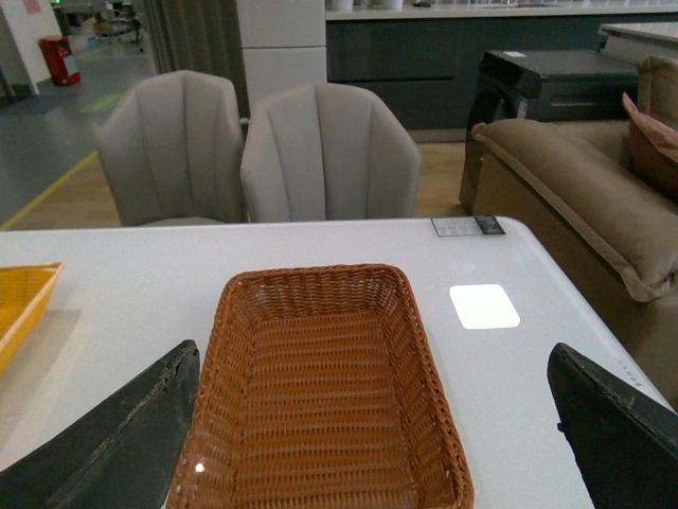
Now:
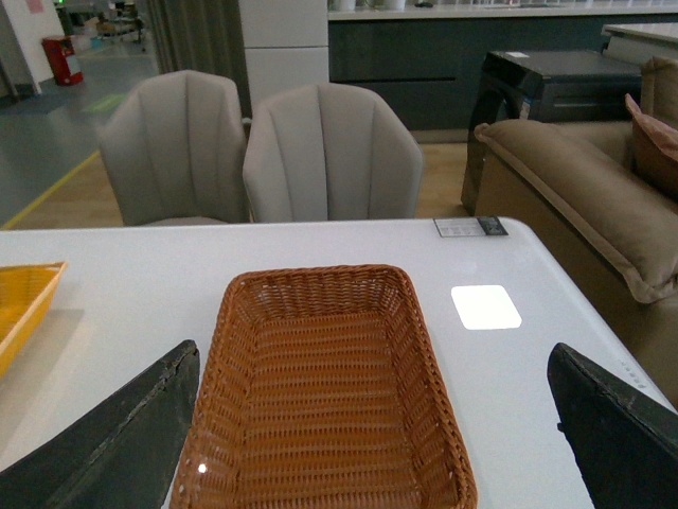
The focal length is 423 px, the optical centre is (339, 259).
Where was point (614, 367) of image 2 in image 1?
[612, 366]
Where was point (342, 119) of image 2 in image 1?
[340, 119]
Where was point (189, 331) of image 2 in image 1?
[186, 331]
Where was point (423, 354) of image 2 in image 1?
[420, 353]
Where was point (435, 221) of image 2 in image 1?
[433, 220]
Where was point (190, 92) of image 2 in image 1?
[187, 93]
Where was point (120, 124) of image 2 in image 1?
[117, 125]
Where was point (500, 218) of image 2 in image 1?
[498, 218]
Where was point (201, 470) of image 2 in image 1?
[199, 469]
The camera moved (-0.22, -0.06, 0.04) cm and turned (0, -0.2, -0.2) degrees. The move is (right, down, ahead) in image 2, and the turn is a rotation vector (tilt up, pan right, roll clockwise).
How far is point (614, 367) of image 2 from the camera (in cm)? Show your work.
Same point in image 1: (612, 366)
Lens distortion: small
Without the rotation = (612, 366) rotated by (0, 0.2, 0.2) degrees = (614, 367)
Disparity in x = 614 − 614 = 0 px, too small to triangulate
Estimated depth ≈ 54.8 cm
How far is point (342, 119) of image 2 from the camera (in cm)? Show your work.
Same point in image 1: (340, 119)
Lens distortion: small
Without the rotation = (340, 119) rotated by (0, 0.2, 0.2) degrees = (342, 119)
Disparity in x = 342 − 342 = 0 px, too small to triangulate
Estimated depth ≈ 104.5 cm
